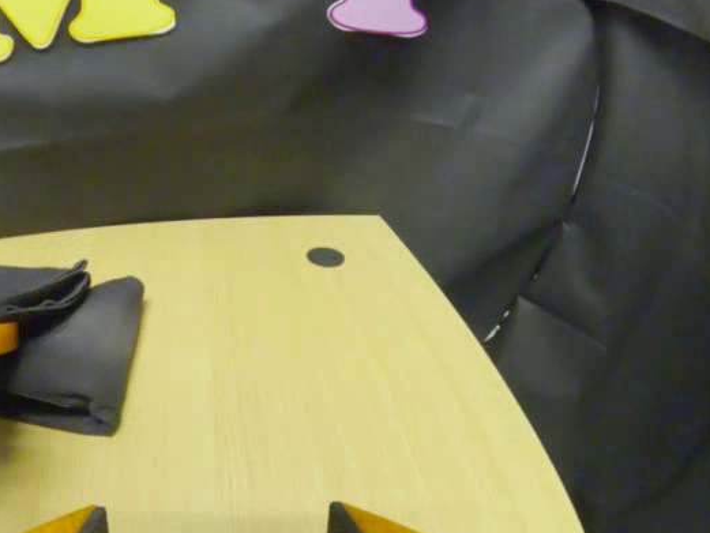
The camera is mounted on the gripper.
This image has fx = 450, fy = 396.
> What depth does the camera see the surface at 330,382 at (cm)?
about 39.8 cm
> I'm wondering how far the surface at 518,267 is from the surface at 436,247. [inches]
about 8.3 in
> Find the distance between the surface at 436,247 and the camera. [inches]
about 31.7 in
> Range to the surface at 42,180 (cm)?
about 53.3 cm
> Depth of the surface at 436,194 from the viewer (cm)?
about 76.4 cm
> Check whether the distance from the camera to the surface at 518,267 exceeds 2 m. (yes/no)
no
